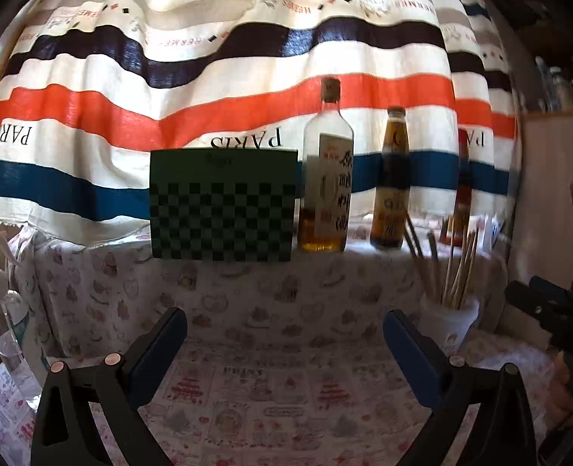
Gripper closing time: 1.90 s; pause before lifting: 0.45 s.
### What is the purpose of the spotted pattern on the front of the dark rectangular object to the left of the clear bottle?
The pattern is checkered, not spotted.

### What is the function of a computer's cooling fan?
It moves air through the computer to carry heat away from its components.

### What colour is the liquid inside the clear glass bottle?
The liquid is amber.

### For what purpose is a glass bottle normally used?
Holding and pouring liquids.

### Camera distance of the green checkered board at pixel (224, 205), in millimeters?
Around 252 mm

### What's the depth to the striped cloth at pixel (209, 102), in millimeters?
Around 292 mm

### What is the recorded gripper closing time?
The gripper closing time is 1.90 s.

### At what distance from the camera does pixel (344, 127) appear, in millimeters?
Around 297 mm

